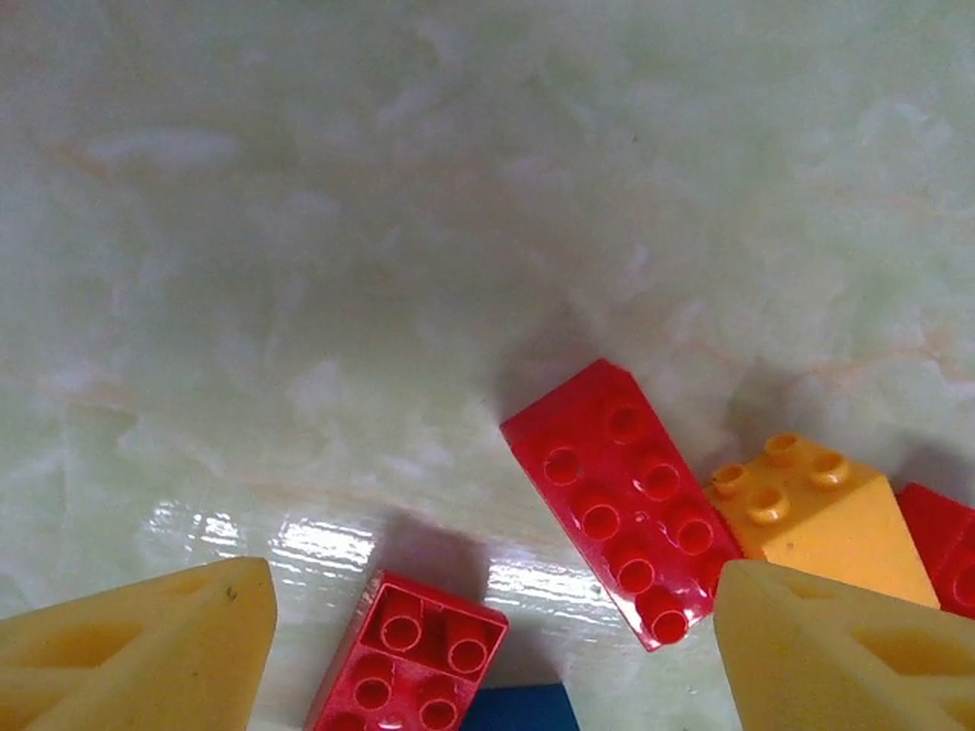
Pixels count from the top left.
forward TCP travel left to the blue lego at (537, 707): 2.4 centimetres.
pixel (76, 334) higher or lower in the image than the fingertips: Higher.
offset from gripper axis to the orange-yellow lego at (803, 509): 6.9 centimetres right; 2.0 centimetres down.
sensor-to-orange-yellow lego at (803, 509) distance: 13.2 centimetres.
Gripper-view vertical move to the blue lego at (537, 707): Down.
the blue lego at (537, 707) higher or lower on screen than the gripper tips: Lower.
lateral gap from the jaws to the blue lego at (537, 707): 1.1 centimetres right.
